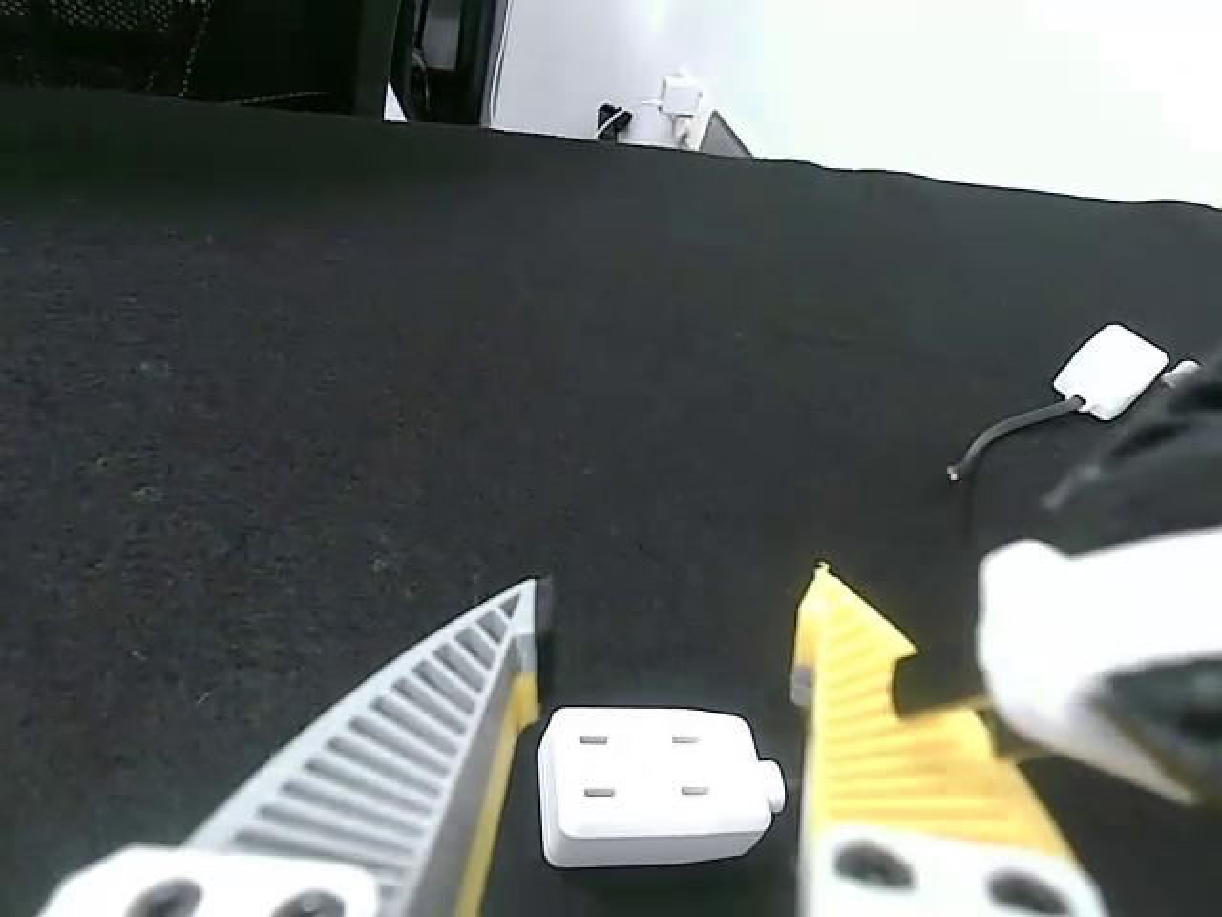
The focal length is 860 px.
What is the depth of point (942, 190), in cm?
51.6
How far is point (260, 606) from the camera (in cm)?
21.7
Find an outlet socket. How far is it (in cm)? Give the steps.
Position in the image: (659, 786)
Edges: (539, 788), (783, 788)
Size in pixels = 783 - 539 = 244 px
Physical size: about 5.6 cm
Depth = focal length * physical size / size in pixels = 860 * 5.6 / 244 = 19.7 cm
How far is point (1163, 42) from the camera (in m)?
0.722
